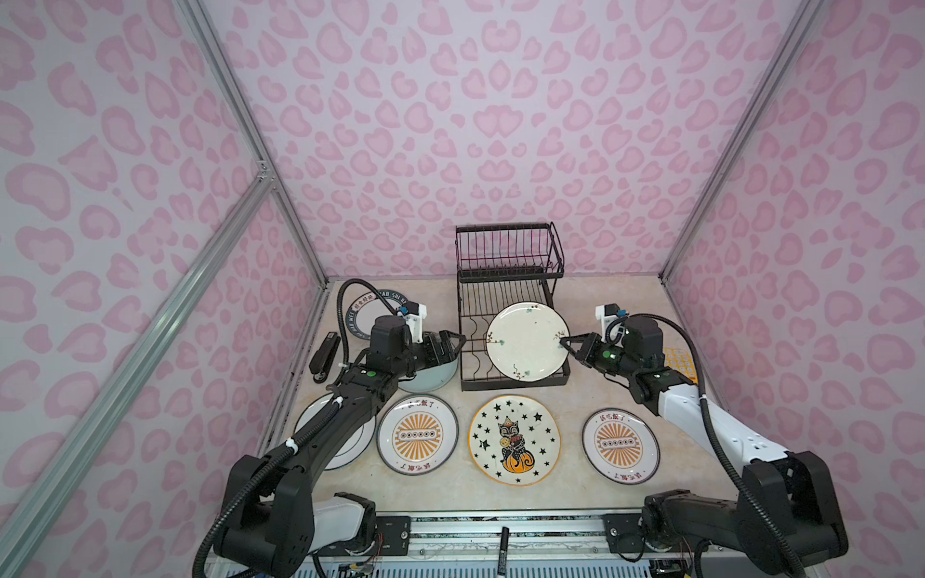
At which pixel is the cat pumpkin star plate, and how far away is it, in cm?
(514, 440), 87.3 cm
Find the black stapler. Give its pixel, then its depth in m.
(320, 365), 0.969 m
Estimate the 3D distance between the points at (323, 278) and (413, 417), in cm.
62.4
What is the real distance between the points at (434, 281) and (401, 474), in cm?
62.8
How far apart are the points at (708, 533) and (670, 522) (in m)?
0.091
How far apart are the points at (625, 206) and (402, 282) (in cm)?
74.2
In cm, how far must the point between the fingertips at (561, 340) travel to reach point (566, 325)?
3.9
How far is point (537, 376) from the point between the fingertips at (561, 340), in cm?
10.4
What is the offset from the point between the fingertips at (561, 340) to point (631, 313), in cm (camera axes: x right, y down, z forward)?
13.4, -6.5, -7.2
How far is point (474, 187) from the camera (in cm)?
102.1
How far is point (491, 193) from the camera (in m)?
1.034
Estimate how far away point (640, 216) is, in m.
1.094
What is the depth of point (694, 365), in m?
0.648
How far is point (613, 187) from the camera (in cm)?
101.6
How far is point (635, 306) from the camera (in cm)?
115.1
